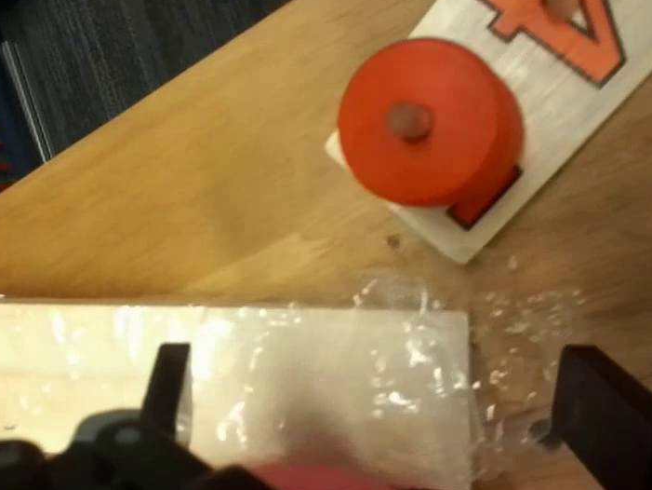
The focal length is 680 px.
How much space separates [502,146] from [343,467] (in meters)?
0.10

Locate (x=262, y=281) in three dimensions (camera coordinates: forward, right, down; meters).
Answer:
(0.227, -0.021, 0.012)

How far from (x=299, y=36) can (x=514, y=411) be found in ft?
0.43

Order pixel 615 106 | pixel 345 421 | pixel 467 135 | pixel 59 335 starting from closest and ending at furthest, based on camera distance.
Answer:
pixel 467 135 → pixel 615 106 → pixel 345 421 → pixel 59 335

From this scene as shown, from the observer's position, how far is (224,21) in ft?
3.91

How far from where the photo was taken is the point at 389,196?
157mm

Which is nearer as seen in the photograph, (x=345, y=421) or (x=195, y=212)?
(x=345, y=421)

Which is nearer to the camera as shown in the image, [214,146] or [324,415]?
[324,415]

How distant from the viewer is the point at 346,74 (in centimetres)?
21.3

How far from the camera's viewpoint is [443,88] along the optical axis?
0.493 feet

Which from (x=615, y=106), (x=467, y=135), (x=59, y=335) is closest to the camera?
(x=467, y=135)

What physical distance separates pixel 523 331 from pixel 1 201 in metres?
0.20

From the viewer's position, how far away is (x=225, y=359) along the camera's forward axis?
208 millimetres

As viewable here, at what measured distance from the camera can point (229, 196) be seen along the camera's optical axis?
0.749ft

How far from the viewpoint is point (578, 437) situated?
155mm

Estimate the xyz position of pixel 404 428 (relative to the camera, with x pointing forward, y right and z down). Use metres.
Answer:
(0.197, 0.022, 0.053)

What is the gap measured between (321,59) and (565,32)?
2.75 inches

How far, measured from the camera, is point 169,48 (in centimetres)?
123.2

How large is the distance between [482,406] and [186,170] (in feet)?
0.40

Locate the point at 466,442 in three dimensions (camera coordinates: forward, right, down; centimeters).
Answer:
(19.5, 3.9, 5.6)

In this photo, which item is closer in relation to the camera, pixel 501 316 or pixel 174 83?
pixel 501 316

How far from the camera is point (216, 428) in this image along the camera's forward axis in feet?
0.69

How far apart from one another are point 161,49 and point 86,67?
171mm
